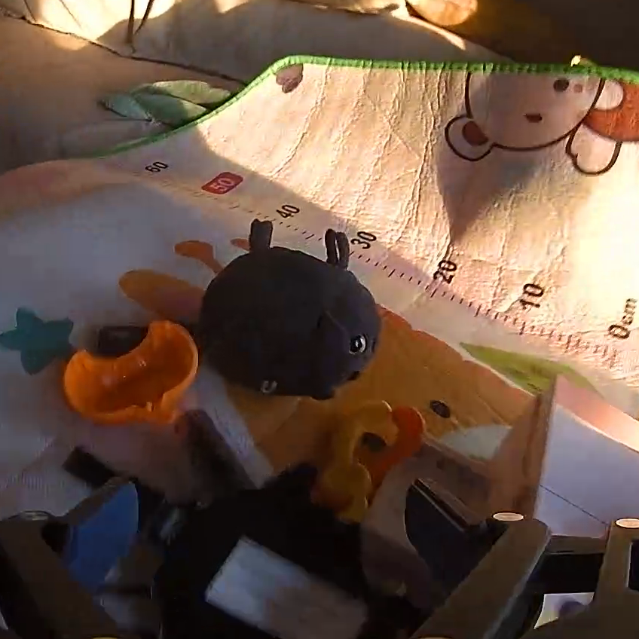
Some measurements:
Query: Quick one: is the dark plush toy at (288, 323) under 2 in wide? Answer yes or no.
Result: no
